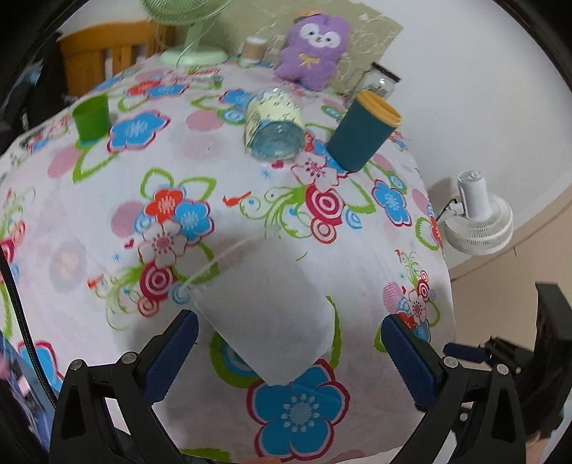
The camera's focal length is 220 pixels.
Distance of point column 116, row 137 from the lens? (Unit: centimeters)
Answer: 18.0 centimeters.
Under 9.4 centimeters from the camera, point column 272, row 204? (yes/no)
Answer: No.
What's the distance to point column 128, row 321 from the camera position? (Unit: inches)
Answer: 4.8 inches.
